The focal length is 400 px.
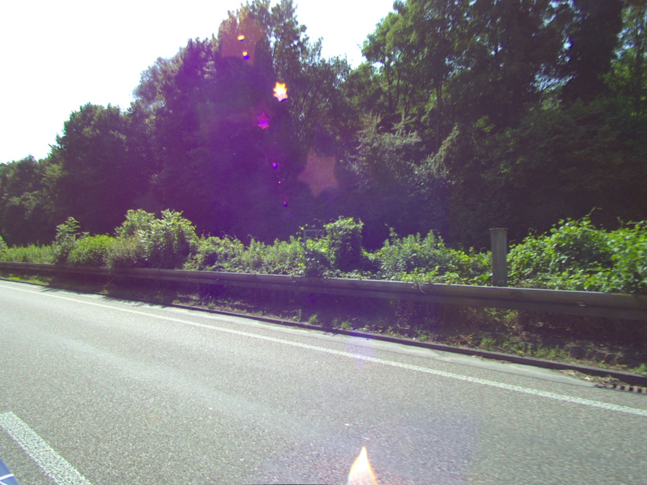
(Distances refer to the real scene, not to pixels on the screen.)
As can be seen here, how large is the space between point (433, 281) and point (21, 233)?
3160 inches

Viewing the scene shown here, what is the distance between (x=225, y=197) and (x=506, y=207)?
21.2 meters

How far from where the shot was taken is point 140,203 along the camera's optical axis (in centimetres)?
4483

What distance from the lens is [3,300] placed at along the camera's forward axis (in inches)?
447

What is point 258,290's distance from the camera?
9.37 metres

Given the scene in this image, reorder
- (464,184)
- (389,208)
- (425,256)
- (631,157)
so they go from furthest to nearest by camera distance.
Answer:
(389,208)
(464,184)
(631,157)
(425,256)

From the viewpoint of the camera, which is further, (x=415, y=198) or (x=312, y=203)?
(x=312, y=203)

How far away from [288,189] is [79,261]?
63.0 ft

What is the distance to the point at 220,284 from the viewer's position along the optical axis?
9.55m

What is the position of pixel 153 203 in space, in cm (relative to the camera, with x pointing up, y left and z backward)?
(433, 1933, -4447)

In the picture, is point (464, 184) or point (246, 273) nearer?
point (246, 273)

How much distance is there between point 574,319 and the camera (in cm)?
579

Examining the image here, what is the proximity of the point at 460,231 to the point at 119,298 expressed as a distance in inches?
708

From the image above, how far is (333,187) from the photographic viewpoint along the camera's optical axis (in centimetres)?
2903

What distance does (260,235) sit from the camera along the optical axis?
1268 inches

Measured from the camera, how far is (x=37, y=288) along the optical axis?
15.1 m

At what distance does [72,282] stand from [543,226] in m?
21.4

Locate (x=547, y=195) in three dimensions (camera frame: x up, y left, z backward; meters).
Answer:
(2.27, -11.08, -20.96)

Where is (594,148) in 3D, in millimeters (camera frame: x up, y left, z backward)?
(3920, -11609, -18306)

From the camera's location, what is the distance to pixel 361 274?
8003mm

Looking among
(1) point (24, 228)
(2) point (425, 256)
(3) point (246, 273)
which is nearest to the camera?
(2) point (425, 256)

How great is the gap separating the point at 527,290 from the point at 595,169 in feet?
53.1

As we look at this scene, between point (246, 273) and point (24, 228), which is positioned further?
point (24, 228)
